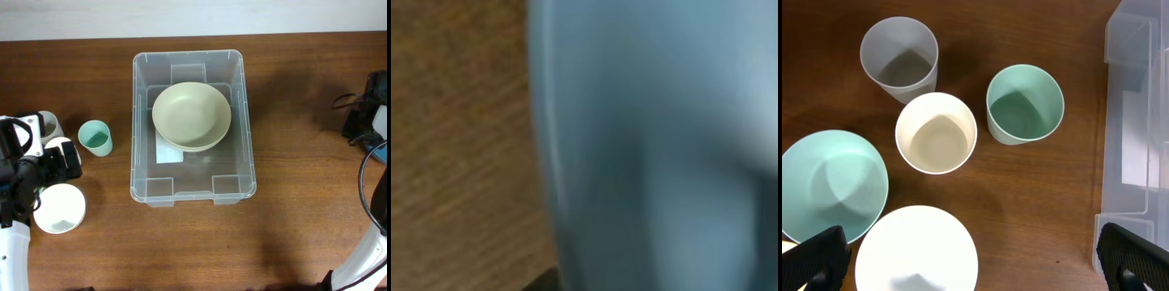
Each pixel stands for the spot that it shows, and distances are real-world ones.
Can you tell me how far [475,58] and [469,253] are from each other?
1.32 inches

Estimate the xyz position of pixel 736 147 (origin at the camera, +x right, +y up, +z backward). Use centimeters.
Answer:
(2.5, 0.0, -9.9)

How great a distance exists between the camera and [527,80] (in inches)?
4.17

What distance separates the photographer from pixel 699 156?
9.9 cm

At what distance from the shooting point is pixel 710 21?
94 mm

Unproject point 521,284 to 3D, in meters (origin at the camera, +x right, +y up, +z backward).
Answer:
(-0.010, -0.024, -0.114)

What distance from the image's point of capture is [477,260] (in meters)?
0.113

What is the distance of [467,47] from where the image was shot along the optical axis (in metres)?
0.105

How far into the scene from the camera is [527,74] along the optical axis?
0.106m

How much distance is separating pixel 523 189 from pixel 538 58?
2.3cm

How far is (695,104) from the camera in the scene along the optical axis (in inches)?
3.81

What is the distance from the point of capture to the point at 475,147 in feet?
0.356

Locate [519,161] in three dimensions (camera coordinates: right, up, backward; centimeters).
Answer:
(-1.0, -0.3, -10.9)

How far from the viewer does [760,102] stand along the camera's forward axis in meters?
0.097
